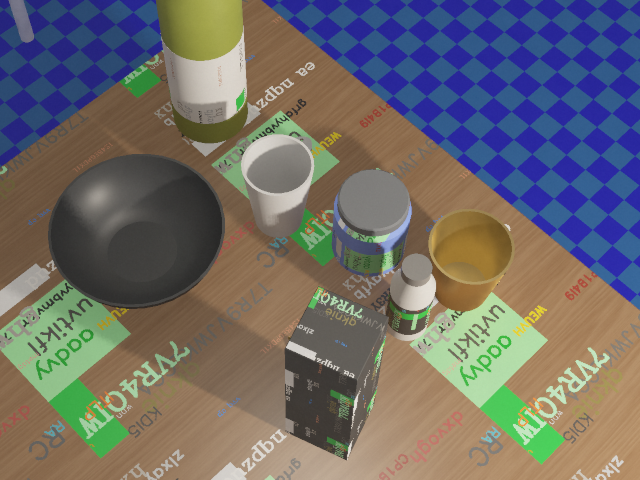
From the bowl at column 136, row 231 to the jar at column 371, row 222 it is 28 centimetres.
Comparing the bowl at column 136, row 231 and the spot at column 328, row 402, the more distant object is the bowl at column 136, row 231.
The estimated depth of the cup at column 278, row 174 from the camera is 129 centimetres.
